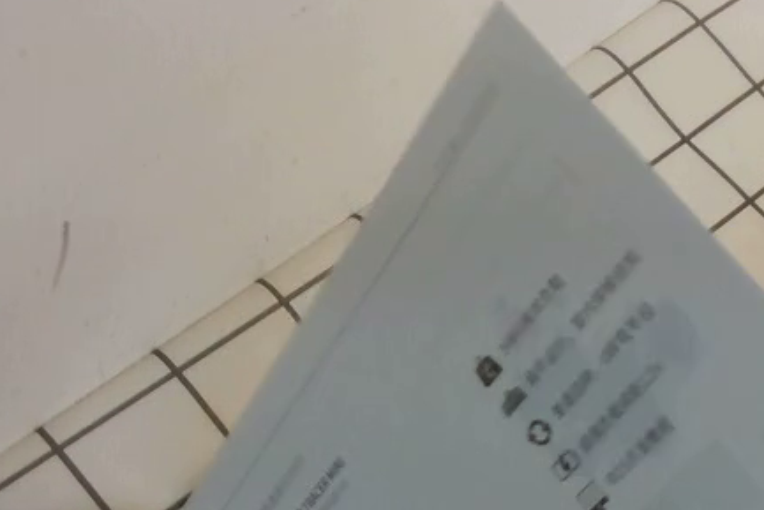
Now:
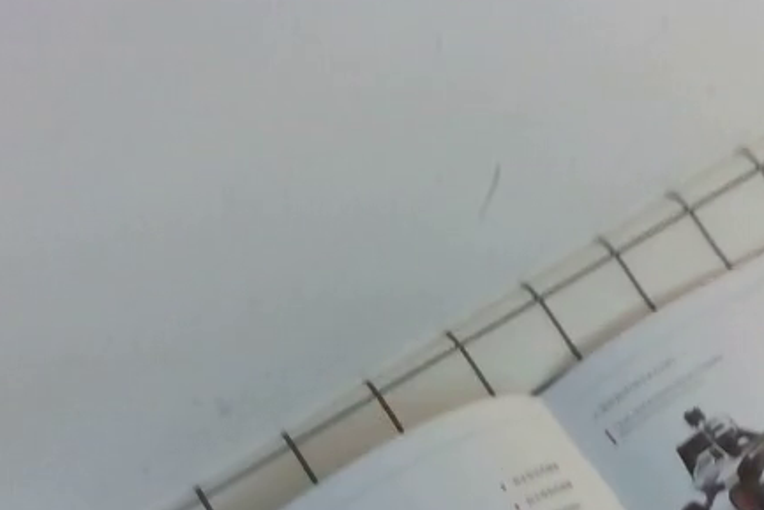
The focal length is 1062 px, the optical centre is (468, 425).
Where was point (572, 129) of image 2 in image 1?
[187, 158]
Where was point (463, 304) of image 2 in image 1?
[58, 391]
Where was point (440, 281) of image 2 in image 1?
[9, 371]
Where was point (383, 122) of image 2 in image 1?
out of view
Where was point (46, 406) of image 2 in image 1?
out of view
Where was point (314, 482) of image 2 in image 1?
out of view
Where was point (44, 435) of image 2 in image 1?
out of view
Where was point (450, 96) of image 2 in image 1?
out of view
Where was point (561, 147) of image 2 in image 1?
[175, 182]
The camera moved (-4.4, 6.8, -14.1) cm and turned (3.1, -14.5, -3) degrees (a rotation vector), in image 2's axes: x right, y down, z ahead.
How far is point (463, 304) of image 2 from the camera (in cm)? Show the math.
Same point in image 1: (58, 391)
Lens distortion: small
With the camera's turn undone = (58, 391) rotated by (-3.1, 14.5, 3) degrees = (346, 436)
Parallax in y = 436 - 304 = 132 px
Pixels from centre = 436 - 425 = 11 px
Depth = (focal length * move down - pixels from centre * move ahead) / parallax = (1062 * 6.8 - 11 * (-14.1)) / 132 = (7221.6 - (-155.1)) / 132 = 7376.7 / 132 = 55.9 cm
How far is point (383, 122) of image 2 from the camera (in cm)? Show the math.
Same point in image 1: out of view, so can't triangulate
Estimated depth ≈ 40.1 cm
